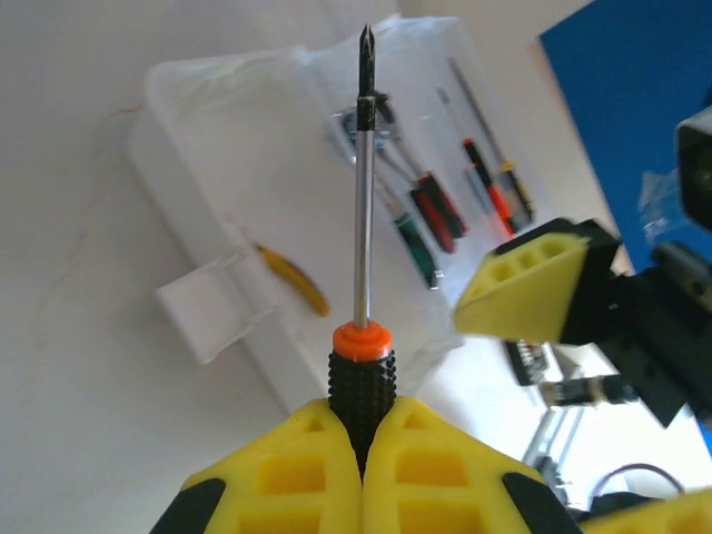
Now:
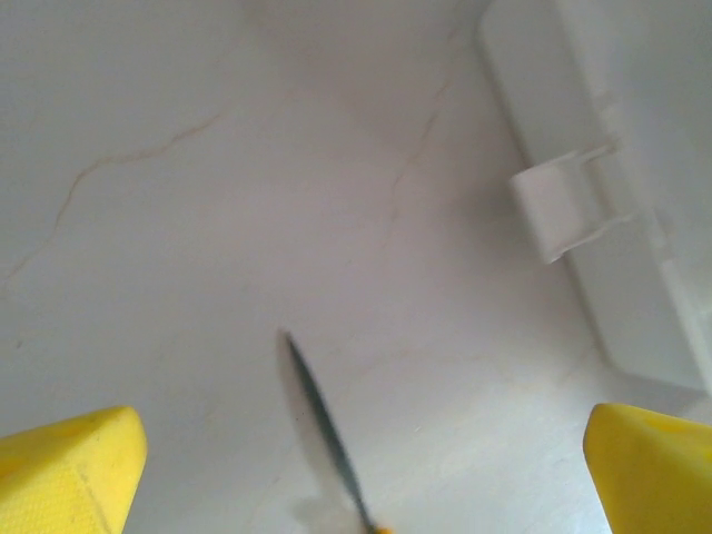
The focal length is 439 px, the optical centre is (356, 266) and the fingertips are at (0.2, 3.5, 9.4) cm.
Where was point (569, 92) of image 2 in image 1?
[201, 210]
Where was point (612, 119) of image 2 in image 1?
[235, 233]
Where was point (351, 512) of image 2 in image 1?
out of view
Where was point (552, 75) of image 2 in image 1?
[186, 194]
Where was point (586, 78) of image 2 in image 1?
[208, 200]
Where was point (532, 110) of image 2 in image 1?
[182, 221]
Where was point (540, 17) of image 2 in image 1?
[164, 147]
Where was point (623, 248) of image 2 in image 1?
[274, 335]
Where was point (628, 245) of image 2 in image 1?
[275, 332]
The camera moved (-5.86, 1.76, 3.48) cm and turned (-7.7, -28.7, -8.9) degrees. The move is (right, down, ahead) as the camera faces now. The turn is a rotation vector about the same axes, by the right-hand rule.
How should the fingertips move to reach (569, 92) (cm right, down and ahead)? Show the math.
Same point in image 1: (201, 210)
Lens distortion: small
Corrected for the turn = (201, 210) rotated by (7.7, 28.7, 8.9) degrees = (441, 145)
Disparity in x = 441 - 569 = -128 px
Pixels from centre = 441 - 356 = 85 px
Depth = (focal length * move right - pixels from centre * move ahead) / disparity = (439 * (-5.86) - 85 * 3.48) / (-128) = (-2572.54 - 295.8) / (-128) = -2868.34 / (-128) = 22.4 cm
Right of the camera ≈ 11.0 cm
Down from the camera ≈ -9.0 cm
From the fingertips = (right, down, depth) - fingertips = (11.0, -9.0, 22.4) - (0.2, 3.5, 9.4) = (10.8, -12.5, 13.0) cm
Between the fingers? no
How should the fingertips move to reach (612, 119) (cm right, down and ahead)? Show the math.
Same point in image 1: (235, 233)
Lens distortion: small
Corrected for the turn = (235, 233) rotated by (7.7, 28.7, 8.9) degrees = (471, 171)
Disparity in x = 471 - 612 = -141 px
Pixels from centre = 471 - 356 = 115 px
Depth = (focal length * move right - pixels from centre * move ahead) / disparity = (439 * (-5.86) - 115 * 3.48) / (-141) = (-2572.54 - 400.2) / (-141) = -2972.74 / (-141) = 21.1 cm
Right of the camera ≈ 12.5 cm
Down from the camera ≈ -7.1 cm
From the fingertips = (right, down, depth) - fingertips = (12.5, -7.1, 21.1) - (0.2, 3.5, 9.4) = (12.3, -10.6, 11.7) cm
Between the fingers? no
